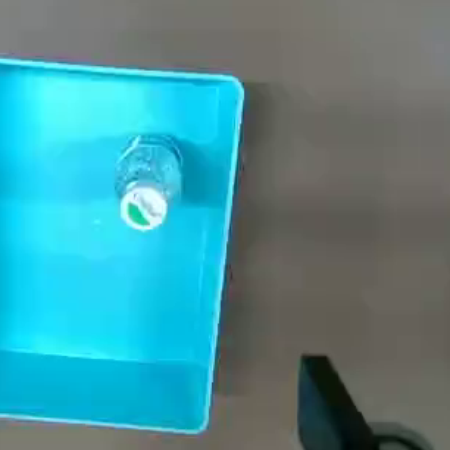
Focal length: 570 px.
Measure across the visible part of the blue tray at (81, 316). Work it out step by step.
Physical span ≈ 32.9 cm
Edge pixels: (66, 421), (94, 67)
Span in pixels = √((94 − 66)² + (421 − 67)²) = 355 px
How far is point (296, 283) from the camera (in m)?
0.59
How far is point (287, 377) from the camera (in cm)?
61.0
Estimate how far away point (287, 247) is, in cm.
58.1
